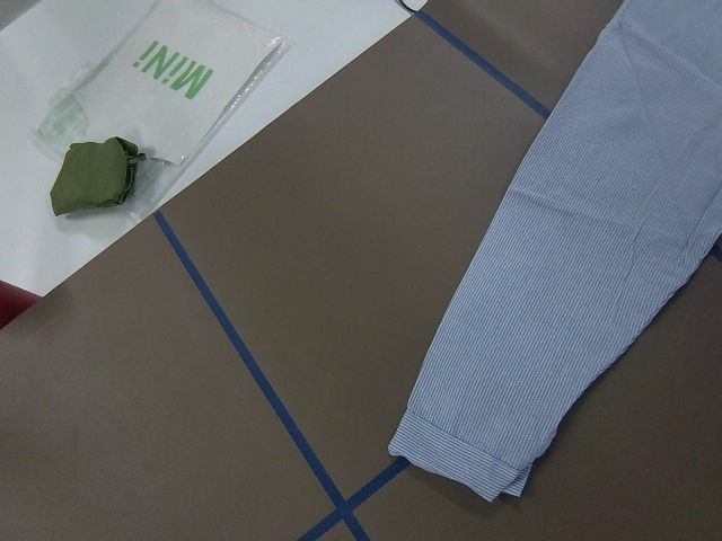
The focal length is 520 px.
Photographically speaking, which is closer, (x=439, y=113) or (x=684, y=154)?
(x=684, y=154)

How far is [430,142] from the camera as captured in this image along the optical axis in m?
0.573

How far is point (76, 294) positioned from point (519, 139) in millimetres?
525

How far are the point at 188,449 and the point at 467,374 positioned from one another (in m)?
0.278

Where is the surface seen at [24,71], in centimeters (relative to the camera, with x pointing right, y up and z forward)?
(-60.2, 36.1, 93.1)

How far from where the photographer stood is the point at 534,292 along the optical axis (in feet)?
1.600

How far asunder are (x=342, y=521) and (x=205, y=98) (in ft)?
2.096

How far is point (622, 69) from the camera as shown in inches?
21.66

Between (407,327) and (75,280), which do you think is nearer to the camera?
(407,327)

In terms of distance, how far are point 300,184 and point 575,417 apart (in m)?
0.366

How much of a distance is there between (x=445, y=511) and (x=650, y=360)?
0.713ft

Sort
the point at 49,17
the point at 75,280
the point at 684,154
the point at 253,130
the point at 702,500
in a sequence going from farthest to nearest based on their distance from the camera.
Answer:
the point at 49,17
the point at 253,130
the point at 75,280
the point at 684,154
the point at 702,500

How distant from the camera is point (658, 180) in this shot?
0.500 m

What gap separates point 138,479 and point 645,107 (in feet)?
2.054

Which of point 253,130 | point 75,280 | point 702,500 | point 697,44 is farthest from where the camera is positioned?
point 253,130

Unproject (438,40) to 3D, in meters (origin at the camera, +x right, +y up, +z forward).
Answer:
(0.091, 0.276, 0.620)

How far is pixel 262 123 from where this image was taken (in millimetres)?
767

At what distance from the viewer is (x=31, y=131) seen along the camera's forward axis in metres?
0.869

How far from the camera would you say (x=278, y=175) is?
60.3 centimetres

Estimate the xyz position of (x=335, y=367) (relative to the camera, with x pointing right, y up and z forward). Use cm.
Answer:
(-2.5, -9.1, 50.7)

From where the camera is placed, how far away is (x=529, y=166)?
0.535 m

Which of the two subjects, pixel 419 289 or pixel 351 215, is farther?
pixel 351 215

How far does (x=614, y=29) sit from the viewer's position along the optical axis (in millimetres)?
569
